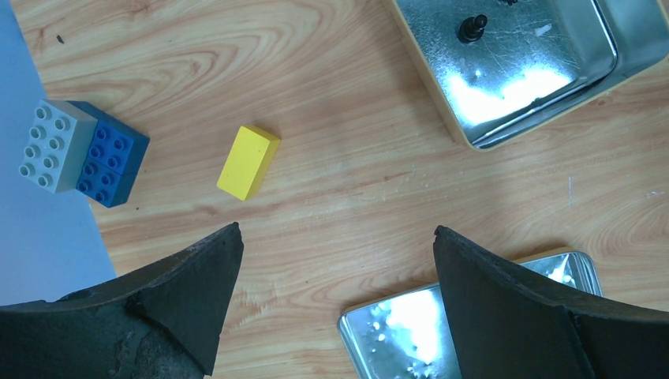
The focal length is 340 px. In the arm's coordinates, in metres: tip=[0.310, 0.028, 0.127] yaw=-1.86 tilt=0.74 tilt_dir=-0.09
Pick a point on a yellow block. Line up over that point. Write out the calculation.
Yellow block: pixel (256, 144)
Where the gripper would land: (364, 190)
Gap right in the picture ~ -0.074 m
Gap up in the picture ~ 0.035 m
Picture right, in the arm's axes = (cos(yaw), sin(yaw)) = (cos(-1.86), sin(-1.86)) = (-0.285, -0.958)
Picture up, in the arm's axes = (-sin(yaw), cos(yaw)) = (0.958, -0.285)
Move = gap right * picture right + gap up * picture up = -0.074 * (-0.285, -0.958) + 0.035 * (0.958, -0.285) = (0.055, 0.061) m
New position = tip + move = (0.310, 0.028) + (0.055, 0.061) = (0.365, 0.089) m
Length of the move = sqrt(0.055**2 + 0.061**2) = 0.082 m
Lined up already (within 0.02 m)? 0.082 >= 0.02, so no
